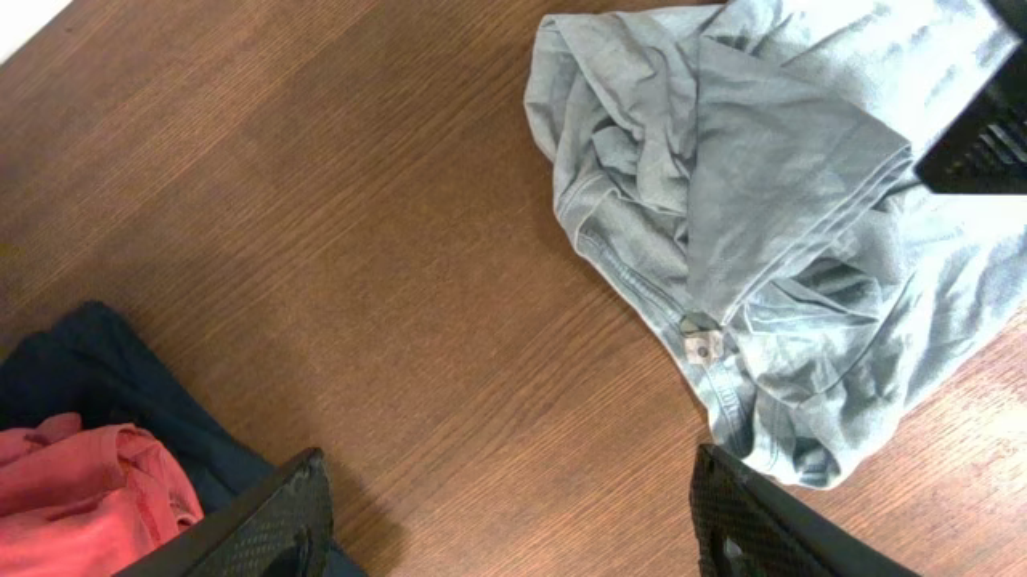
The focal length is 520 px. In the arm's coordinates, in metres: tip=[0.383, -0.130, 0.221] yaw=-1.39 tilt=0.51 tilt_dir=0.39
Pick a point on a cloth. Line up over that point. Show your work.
Cloth: pixel (735, 121)
Going straight down, the gripper lands at: (556, 360)
Error right in the picture ≈ 0.100 m
Error up in the picture ≈ 0.137 m
Picture right, in the arm's axes = (cos(yaw), sin(yaw)) = (cos(-1.39), sin(-1.39)) = (0.180, -0.984)
Picture up, in the arm's axes = (-sin(yaw), cos(yaw)) = (0.984, 0.180)
Move = error right × picture right + error up × picture up = 0.100 × (0.180, -0.984) + 0.137 × (0.984, 0.180) = (0.153, -0.074) m
Goal = tip + move = (0.383, -0.130) + (0.153, -0.074) = (0.536, -0.204) m
Length of the move = √(0.153² + (-0.074)²) = 0.170 m
Lined up before the move (within 0.02 m)? 0.170 ≥ 0.02, so no
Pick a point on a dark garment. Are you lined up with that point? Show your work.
Dark garment: pixel (84, 369)
Going straight down, the gripper lands at: (556, 360)
Error right in the picture ≈ -0.290 m
Error up in the picture ≈ -0.009 m
Picture right, in the arm's axes = (cos(yaw), sin(yaw)) = (cos(-1.39), sin(-1.39)) = (0.180, -0.984)
Picture up, in the arm's axes = (-sin(yaw), cos(yaw)) = (0.984, 0.180)
Move = error right × picture right + error up × picture up = -0.290 × (0.180, -0.984) + (-0.009) × (0.984, 0.180) = (-0.061, 0.284) m
Goal = tip + move = (0.383, -0.130) + (-0.061, 0.284) = (0.322, 0.154) m
Length of the move = √((-0.061)² + 0.284²) = 0.290 m
Lined up (within 0.02 m)? 0.290 ≥ 0.02, so no
